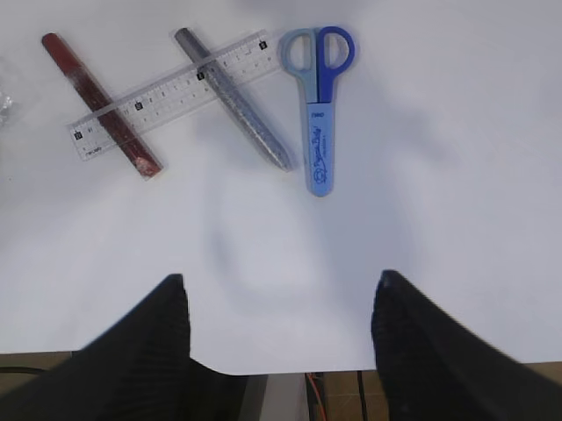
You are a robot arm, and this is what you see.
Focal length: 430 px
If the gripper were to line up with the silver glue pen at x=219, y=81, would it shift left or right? I'd say left.
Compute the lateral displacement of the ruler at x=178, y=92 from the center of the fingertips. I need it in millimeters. Around 68 millimeters to the left.
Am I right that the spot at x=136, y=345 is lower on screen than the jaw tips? Yep.
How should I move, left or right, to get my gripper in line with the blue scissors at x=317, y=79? My answer: right.
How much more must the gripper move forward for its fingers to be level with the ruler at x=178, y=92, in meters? Approx. 0.217 meters.
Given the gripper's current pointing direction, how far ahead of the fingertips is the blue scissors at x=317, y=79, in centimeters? 22.2 centimeters more.
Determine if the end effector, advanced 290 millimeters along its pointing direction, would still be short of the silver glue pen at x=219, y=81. Nope.
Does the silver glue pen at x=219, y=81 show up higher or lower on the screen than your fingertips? The silver glue pen at x=219, y=81 is higher in the image.
